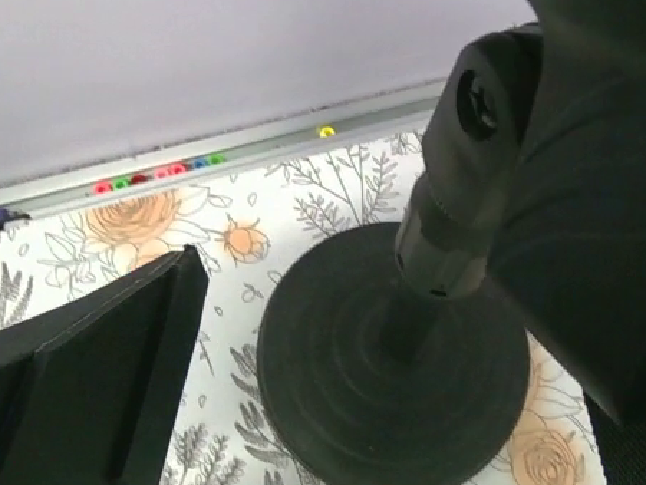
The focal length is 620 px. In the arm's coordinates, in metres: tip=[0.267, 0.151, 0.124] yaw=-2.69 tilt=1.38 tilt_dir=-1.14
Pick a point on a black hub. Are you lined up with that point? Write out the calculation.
Black hub: at (394, 424)
Spot straight below the gripper: (377, 257)
Offset right in the image ≈ 0.016 m
Offset up in the image ≈ -0.024 m
Image right, in the arm's axes = (cos(yaw), sin(yaw)) = (cos(-2.69), sin(-2.69)) = (-0.900, -0.436)
Image up, in the arm's axes = (-sin(yaw), cos(yaw)) = (0.436, -0.900)
Move = offset right × image right + offset up × image up = 0.016 × (-0.900, -0.436) + (-0.024) × (0.436, -0.900) = (-0.025, 0.015) m
Target = tip + move = (0.267, 0.151) + (-0.025, 0.015) = (0.242, 0.166) m
Distance to move = √((-0.025)² + 0.015²) = 0.029 m
Lined up (within 0.02 m)? 0.029 ≥ 0.02, so no
